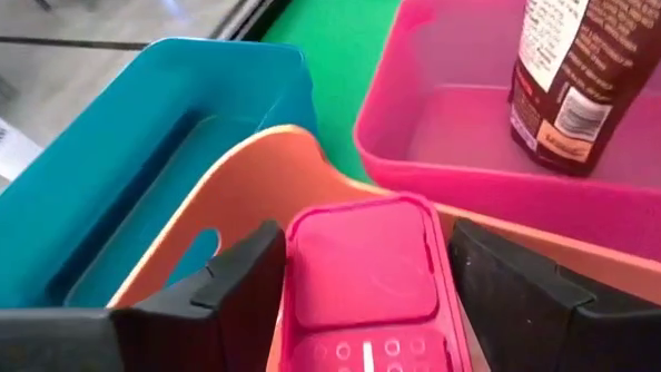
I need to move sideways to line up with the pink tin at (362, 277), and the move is 2 millimetres left.
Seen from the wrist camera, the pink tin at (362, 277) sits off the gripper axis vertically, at 5 millimetres down.
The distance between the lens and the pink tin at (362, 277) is 99 millimetres.
